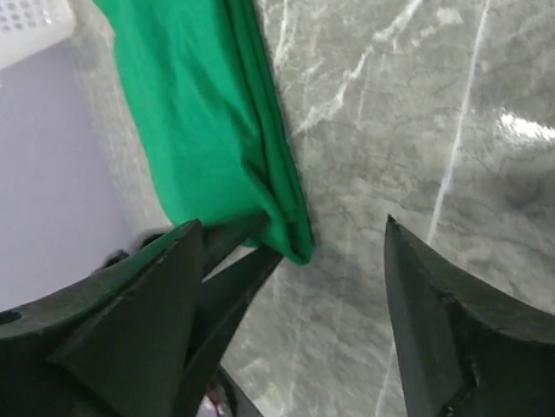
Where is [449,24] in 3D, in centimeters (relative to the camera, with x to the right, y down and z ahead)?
(5.1, -5.5, 13.6)

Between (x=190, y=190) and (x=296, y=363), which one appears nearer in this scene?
(x=190, y=190)

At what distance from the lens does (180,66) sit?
27.4cm

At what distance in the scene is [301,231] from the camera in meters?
0.26

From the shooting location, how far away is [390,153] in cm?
18.2

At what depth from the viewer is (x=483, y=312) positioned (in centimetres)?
7.7

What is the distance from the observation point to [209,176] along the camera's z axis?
295 mm

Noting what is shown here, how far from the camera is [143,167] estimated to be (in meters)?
0.56

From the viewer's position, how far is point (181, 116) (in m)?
0.30

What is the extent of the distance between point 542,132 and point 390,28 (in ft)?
0.20

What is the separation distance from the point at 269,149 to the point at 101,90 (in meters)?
0.44

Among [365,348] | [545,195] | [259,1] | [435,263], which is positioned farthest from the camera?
[365,348]

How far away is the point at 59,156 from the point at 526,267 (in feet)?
2.58

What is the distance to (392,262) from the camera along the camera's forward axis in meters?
0.13

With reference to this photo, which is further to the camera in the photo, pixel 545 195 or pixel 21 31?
pixel 21 31

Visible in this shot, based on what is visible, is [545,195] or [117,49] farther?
[117,49]

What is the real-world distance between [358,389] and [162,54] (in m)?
0.23

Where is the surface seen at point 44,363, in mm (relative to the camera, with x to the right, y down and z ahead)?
(-30, 20, 66)

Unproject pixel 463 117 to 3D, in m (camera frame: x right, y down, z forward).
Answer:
(0.059, -0.029, 0.146)

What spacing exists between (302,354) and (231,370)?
0.780 ft

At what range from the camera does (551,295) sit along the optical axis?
0.470ft

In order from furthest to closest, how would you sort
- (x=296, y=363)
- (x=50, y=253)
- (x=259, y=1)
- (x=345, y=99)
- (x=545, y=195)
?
1. (x=50, y=253)
2. (x=296, y=363)
3. (x=259, y=1)
4. (x=345, y=99)
5. (x=545, y=195)

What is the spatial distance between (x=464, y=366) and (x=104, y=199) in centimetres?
84.1
